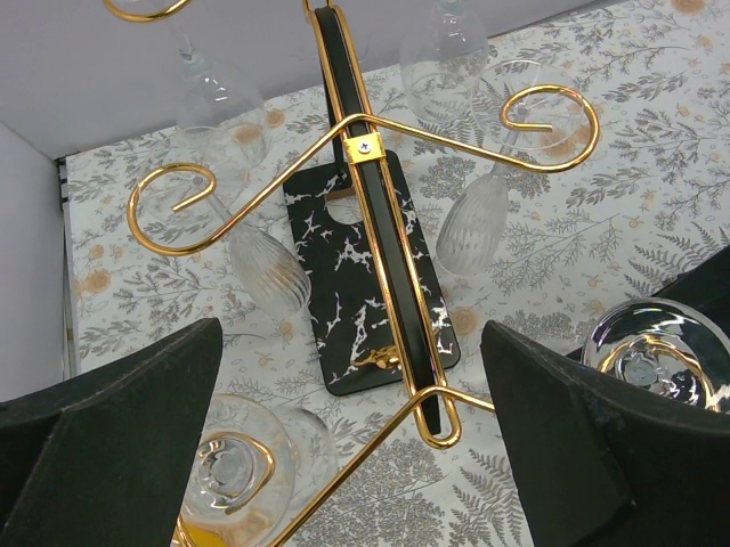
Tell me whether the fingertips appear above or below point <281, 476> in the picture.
Above.
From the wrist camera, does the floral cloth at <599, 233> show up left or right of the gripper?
Right!
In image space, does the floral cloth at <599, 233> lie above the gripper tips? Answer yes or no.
Yes.
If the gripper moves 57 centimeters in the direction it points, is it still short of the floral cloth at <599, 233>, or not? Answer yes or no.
No.
